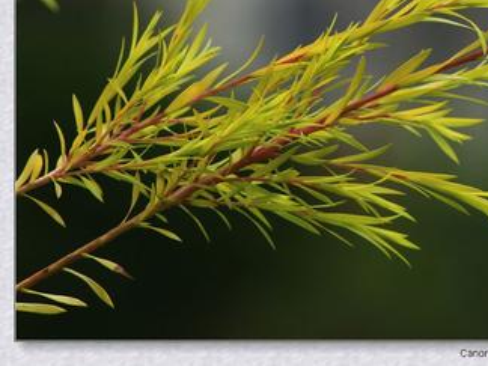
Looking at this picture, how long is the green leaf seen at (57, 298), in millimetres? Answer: 24 mm.
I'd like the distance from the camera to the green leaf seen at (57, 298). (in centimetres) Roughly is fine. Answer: 46 cm.
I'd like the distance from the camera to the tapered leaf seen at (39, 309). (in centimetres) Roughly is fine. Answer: 51 cm.
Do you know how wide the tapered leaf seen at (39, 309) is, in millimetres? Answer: 4 mm.
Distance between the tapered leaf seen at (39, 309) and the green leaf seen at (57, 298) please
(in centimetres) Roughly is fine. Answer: 5 cm.
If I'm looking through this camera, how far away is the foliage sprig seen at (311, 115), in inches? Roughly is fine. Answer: 17 in.
